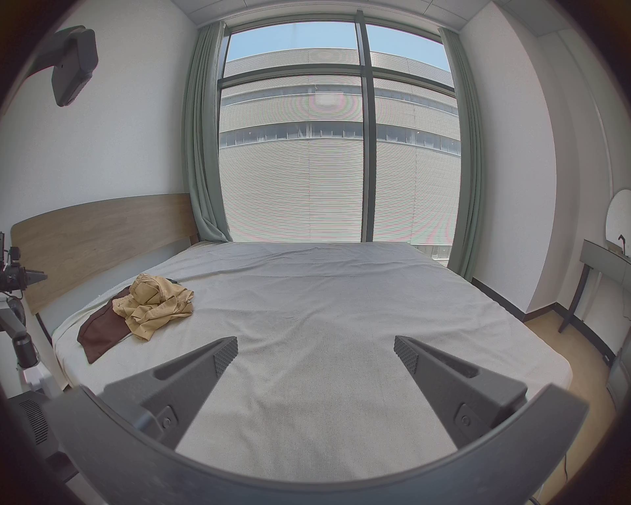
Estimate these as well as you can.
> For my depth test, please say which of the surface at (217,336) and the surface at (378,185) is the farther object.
The surface at (378,185).
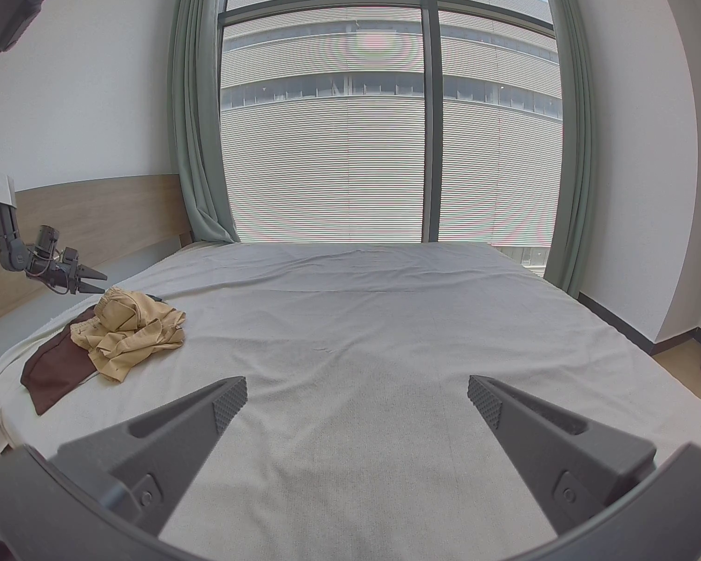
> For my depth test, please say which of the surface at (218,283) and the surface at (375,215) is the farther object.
The surface at (375,215).
